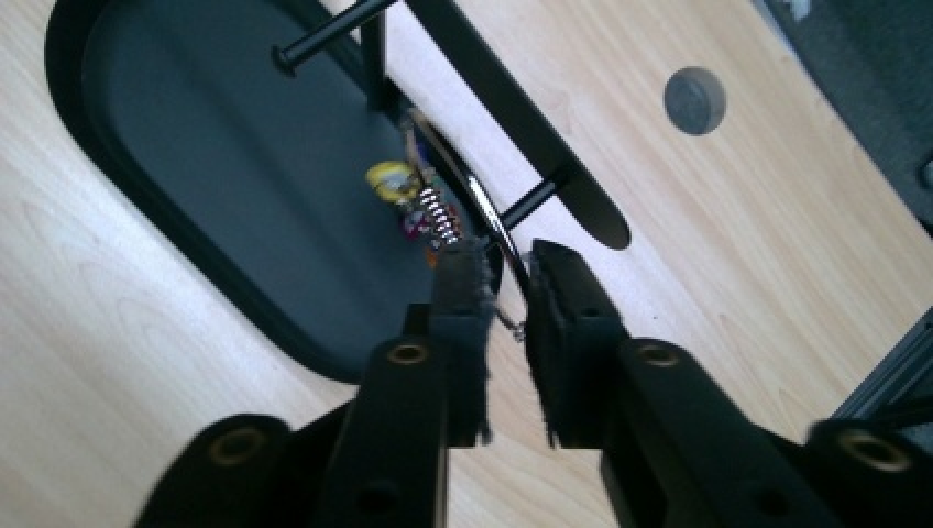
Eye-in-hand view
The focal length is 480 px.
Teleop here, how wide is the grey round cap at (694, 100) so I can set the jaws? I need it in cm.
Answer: 5.0 centimetres, roughly.
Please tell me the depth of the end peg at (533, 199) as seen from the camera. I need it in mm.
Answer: About 120 millimetres from the camera.
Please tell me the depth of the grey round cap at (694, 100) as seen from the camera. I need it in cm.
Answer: The camera is 34.6 centimetres from the grey round cap at (694, 100).
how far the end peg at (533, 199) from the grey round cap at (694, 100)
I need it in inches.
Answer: Straight line: 11.4 inches.
